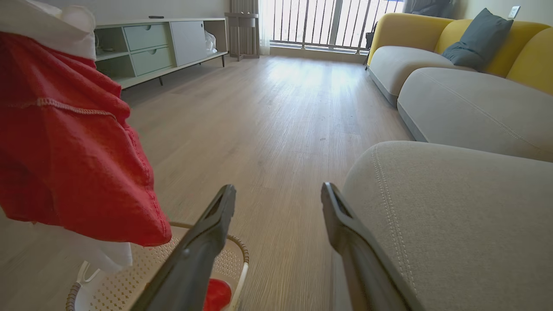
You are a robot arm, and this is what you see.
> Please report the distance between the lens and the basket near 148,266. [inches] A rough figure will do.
20 in
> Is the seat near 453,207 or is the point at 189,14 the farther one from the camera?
The point at 189,14
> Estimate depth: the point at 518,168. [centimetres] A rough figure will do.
36 cm
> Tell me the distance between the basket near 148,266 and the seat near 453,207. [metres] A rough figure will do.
0.63 m
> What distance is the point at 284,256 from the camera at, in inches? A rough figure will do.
24 in
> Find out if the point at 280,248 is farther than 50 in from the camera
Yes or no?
No
